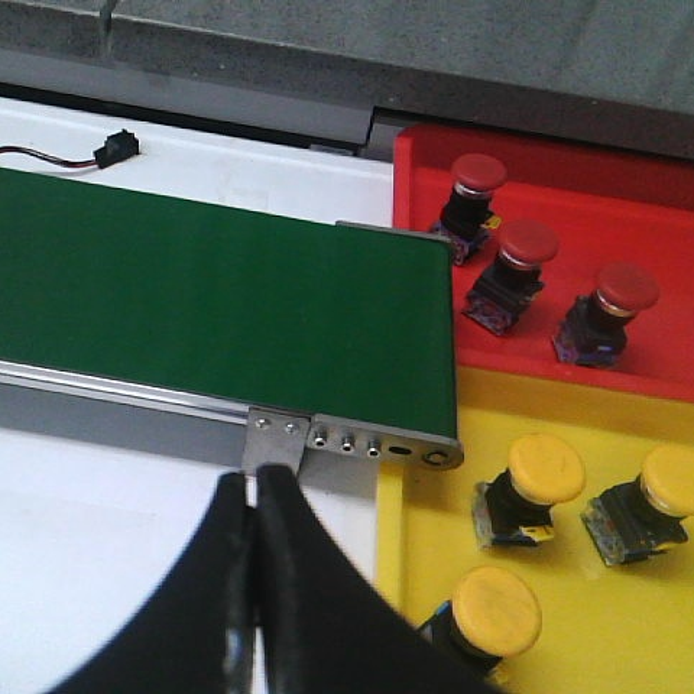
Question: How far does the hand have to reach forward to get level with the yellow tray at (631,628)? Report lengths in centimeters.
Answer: ~20.6 centimeters

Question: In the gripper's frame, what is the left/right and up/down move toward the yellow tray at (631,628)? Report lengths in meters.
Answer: right: 0.199 meters; down: 0.211 meters

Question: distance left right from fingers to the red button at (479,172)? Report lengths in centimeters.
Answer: right: 15.4 centimeters

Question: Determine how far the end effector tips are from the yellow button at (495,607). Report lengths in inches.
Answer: ~9.2 inches

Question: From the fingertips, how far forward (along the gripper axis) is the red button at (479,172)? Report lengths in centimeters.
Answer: ~40.7 centimeters

